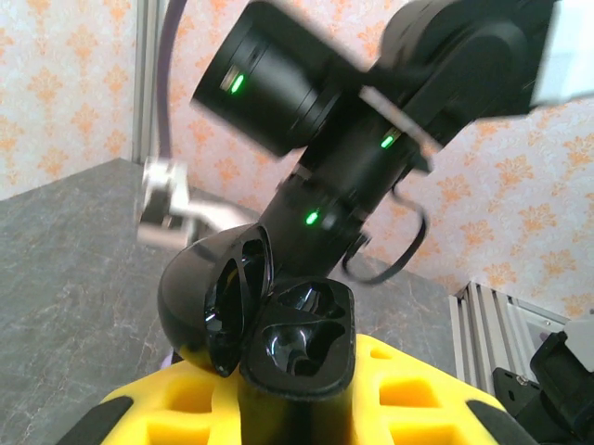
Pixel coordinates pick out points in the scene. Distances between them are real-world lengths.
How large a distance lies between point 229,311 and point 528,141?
0.645 metres

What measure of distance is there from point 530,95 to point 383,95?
0.072 m

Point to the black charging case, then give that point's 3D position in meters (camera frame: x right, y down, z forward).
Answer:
[278, 324], at (-0.003, 0.021, 0.074)

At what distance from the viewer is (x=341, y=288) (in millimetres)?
91

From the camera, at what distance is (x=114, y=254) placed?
51.2 centimetres

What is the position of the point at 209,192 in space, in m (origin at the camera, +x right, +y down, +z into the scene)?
(-0.183, -0.068, 0.805)

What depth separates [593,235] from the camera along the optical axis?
595 mm

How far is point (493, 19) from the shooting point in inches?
6.35

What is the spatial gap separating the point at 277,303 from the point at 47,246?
20.61 inches

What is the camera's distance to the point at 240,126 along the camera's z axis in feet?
0.634

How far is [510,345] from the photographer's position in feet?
1.827

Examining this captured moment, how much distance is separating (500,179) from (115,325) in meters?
0.611

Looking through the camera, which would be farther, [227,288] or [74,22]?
[74,22]

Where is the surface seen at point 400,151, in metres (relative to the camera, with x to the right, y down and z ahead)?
(0.061, -0.040, 0.205)

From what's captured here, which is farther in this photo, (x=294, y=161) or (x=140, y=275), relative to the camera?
(x=294, y=161)

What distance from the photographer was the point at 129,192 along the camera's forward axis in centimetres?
65.9

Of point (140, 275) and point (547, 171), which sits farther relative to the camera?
point (547, 171)

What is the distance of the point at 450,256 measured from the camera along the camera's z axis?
2.249 ft
